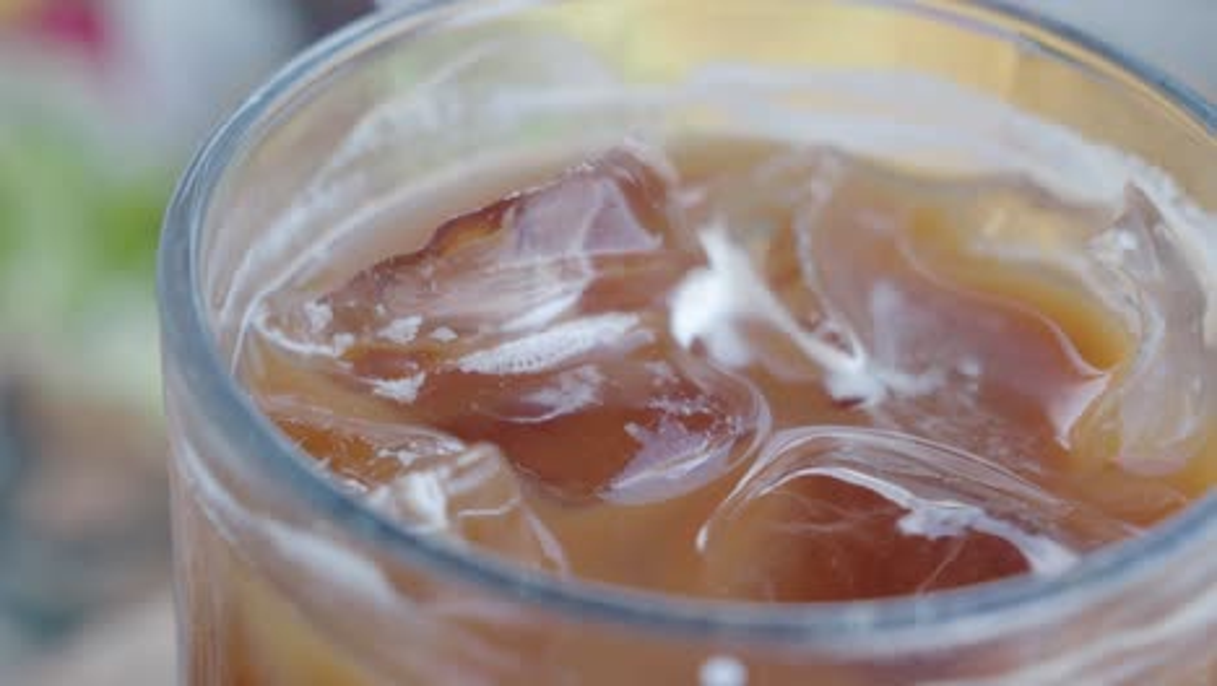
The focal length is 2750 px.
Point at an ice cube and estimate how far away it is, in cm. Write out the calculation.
Location: (555, 339)
Endpoints: (357, 276), (763, 406)
Apparent size = sqrt((763 - 357)^2 + (406 - 276)^2) = 426 px
Physical size ≈ 3.0 cm
Distance = focal length * physical size / apparent size = 2750 * 3.0 / 426 = 19.4 cm
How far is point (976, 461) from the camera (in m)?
0.185
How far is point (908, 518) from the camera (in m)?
0.172
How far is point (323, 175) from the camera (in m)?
0.211
